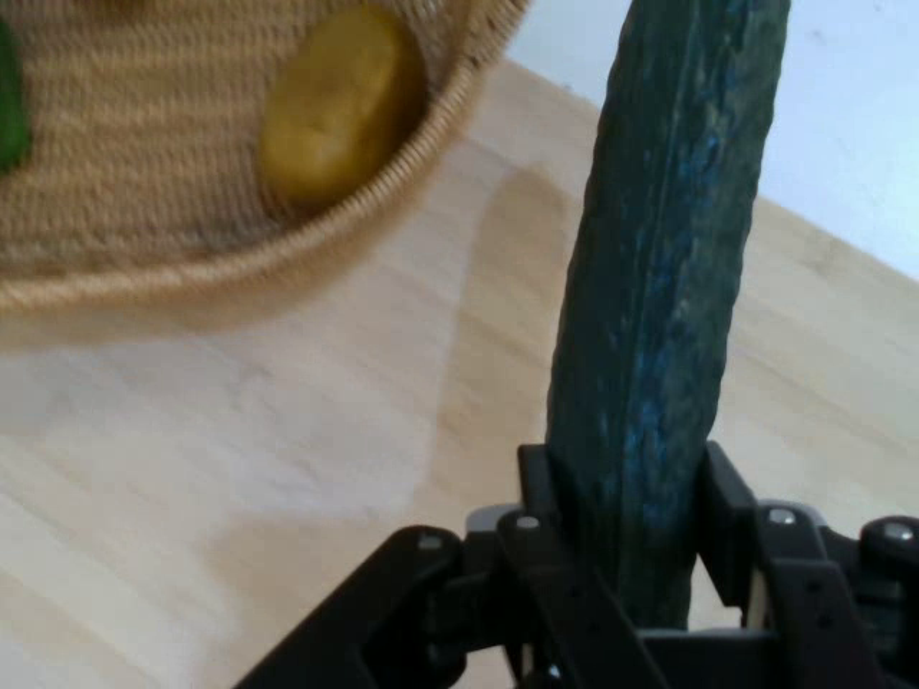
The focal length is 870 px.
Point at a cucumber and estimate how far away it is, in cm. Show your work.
Position in the image: (668, 287)
Opposite edges: (566, 288), (731, 316)
Span in the image = √((731 − 566)² + (316 − 288)²) = 167 px
True span ≈ 3.2 cm
Depth = focal length × true span ÷ span in the image = 870 × 3.2 ÷ 167 = 16.7 cm
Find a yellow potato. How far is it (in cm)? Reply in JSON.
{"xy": [339, 102], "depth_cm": 34.1}
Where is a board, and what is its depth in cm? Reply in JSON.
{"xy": [287, 460], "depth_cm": 35.1}
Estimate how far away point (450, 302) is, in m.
0.371
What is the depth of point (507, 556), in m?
0.126
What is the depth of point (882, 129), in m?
0.398
